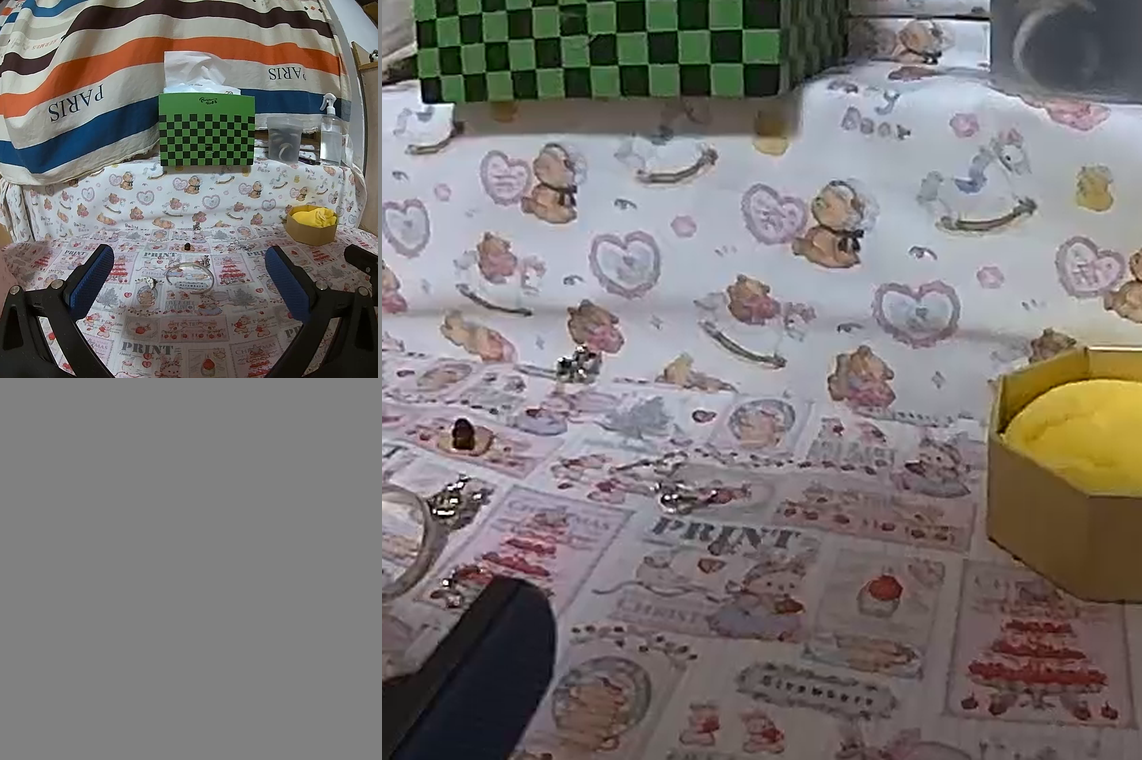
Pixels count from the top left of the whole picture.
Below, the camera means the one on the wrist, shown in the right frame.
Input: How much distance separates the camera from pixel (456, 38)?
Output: 32.1cm
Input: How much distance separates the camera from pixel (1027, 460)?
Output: 25.1cm
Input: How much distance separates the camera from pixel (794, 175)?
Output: 32.6cm
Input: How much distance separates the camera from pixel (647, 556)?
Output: 27.7cm
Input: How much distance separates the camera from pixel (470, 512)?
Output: 29.8cm
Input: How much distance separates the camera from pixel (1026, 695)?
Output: 21.0cm
